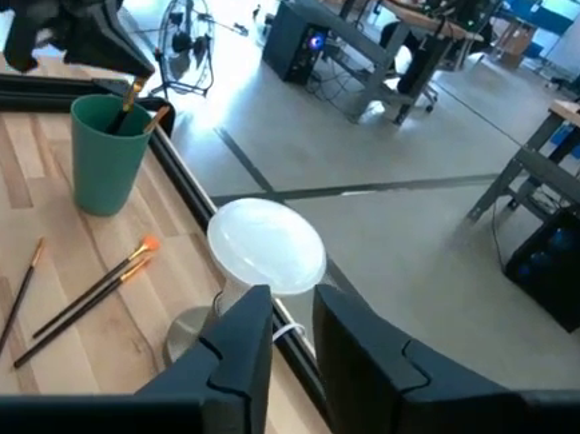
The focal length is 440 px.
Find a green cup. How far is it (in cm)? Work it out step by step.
Pixel: (112, 164)
Endpoints: (110, 95), (110, 215)
Span in the image = 215 - 95 = 120 px
Actual span ≈ 13.8 cm
Distance = focal length × actual span / span in the image = 440 × 13.8 / 120 = 50.6 cm
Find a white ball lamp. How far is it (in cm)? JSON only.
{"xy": [265, 247], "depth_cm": 31.6}
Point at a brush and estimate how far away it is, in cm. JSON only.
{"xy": [122, 118], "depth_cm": 49.3}
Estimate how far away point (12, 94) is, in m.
0.617
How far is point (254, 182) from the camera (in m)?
2.311
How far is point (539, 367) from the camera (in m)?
1.948
